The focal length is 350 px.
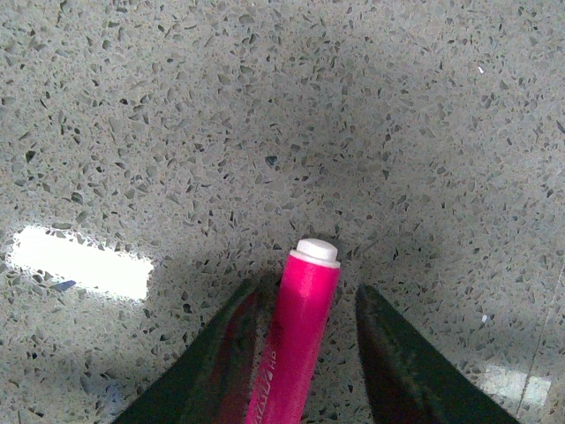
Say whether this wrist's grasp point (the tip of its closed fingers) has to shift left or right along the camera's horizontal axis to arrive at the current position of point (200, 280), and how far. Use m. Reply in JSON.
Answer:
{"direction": "left", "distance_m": 0.030}

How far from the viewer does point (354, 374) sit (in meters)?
0.101

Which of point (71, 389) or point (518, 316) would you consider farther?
point (518, 316)

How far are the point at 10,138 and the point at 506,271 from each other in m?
0.145

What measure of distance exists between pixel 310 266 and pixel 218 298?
0.087 ft

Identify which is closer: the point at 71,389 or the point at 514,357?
the point at 71,389

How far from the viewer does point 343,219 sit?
10.1cm

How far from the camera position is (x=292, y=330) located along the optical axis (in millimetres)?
89

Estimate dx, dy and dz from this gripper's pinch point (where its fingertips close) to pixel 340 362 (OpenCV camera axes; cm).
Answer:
(0.9, 2.0, 0.0)

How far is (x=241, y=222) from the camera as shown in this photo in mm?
96

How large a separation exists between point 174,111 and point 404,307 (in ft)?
0.282

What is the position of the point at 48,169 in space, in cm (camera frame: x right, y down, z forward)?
(-5.9, -1.2, 8.7)

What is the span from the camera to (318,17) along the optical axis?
10.0cm

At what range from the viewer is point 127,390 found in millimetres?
90

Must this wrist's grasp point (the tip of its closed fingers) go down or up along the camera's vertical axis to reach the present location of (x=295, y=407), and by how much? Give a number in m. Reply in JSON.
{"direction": "down", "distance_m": 0.027}

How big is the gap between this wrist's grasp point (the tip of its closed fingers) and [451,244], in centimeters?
4.7

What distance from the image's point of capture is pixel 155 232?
9.2 centimetres

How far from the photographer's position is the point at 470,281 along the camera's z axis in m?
0.109

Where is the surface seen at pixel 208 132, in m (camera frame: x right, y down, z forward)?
(-0.020, -0.022, 0.094)

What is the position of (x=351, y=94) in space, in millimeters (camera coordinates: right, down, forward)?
(20, -35, 102)

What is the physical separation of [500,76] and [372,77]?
44 mm

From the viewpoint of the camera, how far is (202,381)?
0.208 feet

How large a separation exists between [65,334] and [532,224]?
0.141 meters

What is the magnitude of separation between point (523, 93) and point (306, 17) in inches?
2.92
